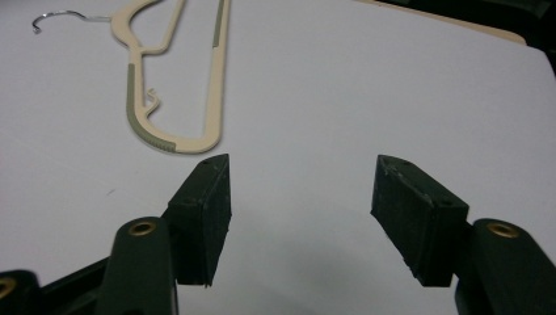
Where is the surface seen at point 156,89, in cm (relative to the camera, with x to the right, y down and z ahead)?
(-10.4, -5.8, 24.5)

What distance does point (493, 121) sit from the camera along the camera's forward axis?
24.4 cm

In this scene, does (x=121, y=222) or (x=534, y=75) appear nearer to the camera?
(x=121, y=222)

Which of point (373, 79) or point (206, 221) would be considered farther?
point (373, 79)

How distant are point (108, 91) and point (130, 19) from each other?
0.488ft

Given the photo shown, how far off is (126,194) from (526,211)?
0.254 metres

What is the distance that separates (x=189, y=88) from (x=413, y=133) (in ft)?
0.627

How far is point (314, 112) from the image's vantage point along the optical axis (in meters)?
0.236

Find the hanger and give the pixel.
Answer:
(177, 79)

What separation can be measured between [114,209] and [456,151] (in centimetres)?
24.0

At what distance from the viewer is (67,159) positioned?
0.619 feet

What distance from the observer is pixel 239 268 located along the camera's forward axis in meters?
0.148

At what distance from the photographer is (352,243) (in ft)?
0.528

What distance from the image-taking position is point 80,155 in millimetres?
192

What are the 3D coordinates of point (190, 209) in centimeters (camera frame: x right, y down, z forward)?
(-2.0, 1.2, 6.7)

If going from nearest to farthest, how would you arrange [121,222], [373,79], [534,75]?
[121,222], [373,79], [534,75]

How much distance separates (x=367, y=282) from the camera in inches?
5.78

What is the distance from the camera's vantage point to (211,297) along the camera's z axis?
13.7 cm
